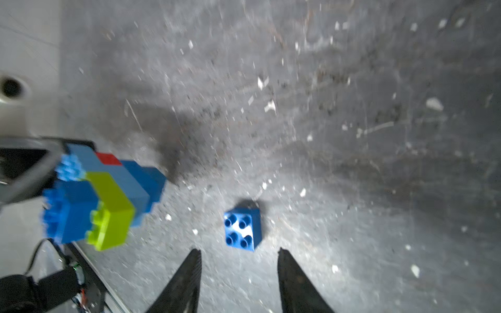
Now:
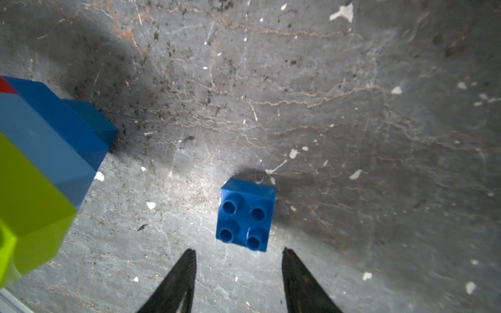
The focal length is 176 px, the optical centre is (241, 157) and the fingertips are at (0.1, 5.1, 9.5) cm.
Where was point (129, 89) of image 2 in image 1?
[179, 165]
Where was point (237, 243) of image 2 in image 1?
[244, 251]
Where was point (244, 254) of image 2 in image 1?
[250, 260]
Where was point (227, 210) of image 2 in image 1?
[227, 225]
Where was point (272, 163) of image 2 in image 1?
[254, 193]
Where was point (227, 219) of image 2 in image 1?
[230, 232]
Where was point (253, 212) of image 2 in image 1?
[239, 224]
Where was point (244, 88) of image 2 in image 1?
[232, 154]
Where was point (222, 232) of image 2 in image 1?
[227, 239]
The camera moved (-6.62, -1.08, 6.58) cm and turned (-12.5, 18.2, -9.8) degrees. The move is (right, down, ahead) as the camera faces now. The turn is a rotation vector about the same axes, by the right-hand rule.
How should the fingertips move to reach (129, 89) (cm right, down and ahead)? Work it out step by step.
Match in image 1: (179, 165)
Lens distortion: small
Without the rotation = (179, 165) rotated by (12.5, -18.2, 9.8) degrees = (106, 105)
Parallax in x = 106 − 129 = -23 px
Pixels from centre = 106 − 241 = -135 px
Depth = (focal length × move right − pixels from centre × move ahead) ÷ parallax = (176 × (-6.62) − (-135) × 6.58) ÷ (-23) = (-1165.12 − (-888.3)) ÷ (-23) = -276.82 ÷ (-23) = 12.0 cm
Right of the camera ≈ -7.6 cm
Down from the camera ≈ -4.3 cm
From the fingertips = (right, down, depth) − fingertips = (-7.6, -4.3, 12.0) − (0.1, 5.1, 9.5) = (-7.7, -9.4, 2.5) cm
Between the fingers? no
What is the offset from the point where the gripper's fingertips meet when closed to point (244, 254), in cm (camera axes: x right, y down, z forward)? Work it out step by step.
Match in image 1: (250, 260)
Lens distortion: small
Without the rotation = (250, 260) rotated by (12.5, -18.2, 9.8) degrees = (181, 212)
Parallax in x = 181 − 244 = -63 px
Pixels from centre = 181 − 241 = -60 px
Depth = (focal length × move right − pixels from centre × move ahead) ÷ parallax = (176 × (-6.62) − (-60) × 6.58) ÷ (-63) = (-1165.12 − (-394.8)) ÷ (-63) = -770.32 ÷ (-63) = 12.2 cm
Right of the camera ≈ 0.2 cm
Down from the camera ≈ 6.3 cm
From the fingertips = (right, down, depth) − fingertips = (0.2, 6.3, 12.2) − (0.1, 5.1, 9.5) = (0.1, 1.2, 2.7) cm
Between the fingers? no
